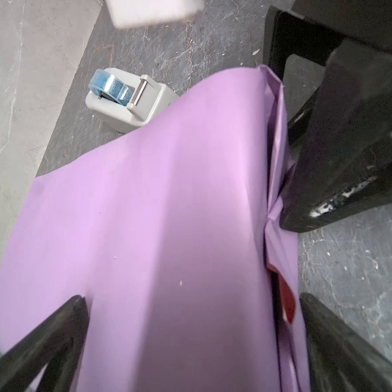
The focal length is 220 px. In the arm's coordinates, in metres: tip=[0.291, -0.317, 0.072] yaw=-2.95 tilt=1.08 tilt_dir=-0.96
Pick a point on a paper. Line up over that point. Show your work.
Paper: pixel (149, 221)
Spot straight below the gripper: (189, 312)
Offset right in the image: about -0.005 m
Offset up in the image: about 0.035 m
Image right, in the arm's axes = (cos(yaw), sin(yaw)) = (cos(-2.95), sin(-2.95)) = (-0.982, -0.190)
Image up, in the arm's axes = (-sin(yaw), cos(yaw)) = (0.190, -0.982)
Move = offset right * image right + offset up * image up = -0.005 * (-0.982, -0.190) + 0.035 * (0.190, -0.982) = (0.012, -0.033) m
Target = tip + move = (0.291, -0.317) + (0.012, -0.033) = (0.303, -0.350) m
Length of the move = sqrt(0.012^2 + (-0.033)^2) = 0.035 m
Lined up before moving (within 0.02 m)? 0.035 >= 0.02, so no
